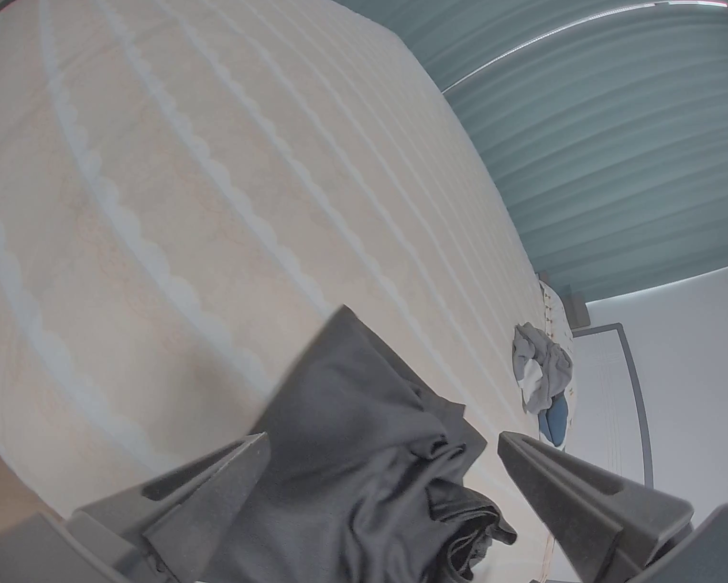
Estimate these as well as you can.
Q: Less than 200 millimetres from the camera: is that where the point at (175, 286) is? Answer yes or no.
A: Yes.
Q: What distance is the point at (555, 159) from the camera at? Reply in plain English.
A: Seen from the camera, the point at (555, 159) lies at a depth of 1065 millimetres.
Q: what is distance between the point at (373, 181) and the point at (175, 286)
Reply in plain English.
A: distance from the point at (373, 181) to the point at (175, 286) is roughly 253 millimetres
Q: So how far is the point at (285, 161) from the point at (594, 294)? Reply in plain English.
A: The point at (594, 294) lies at a distance from the point at (285, 161) of about 2097 millimetres.
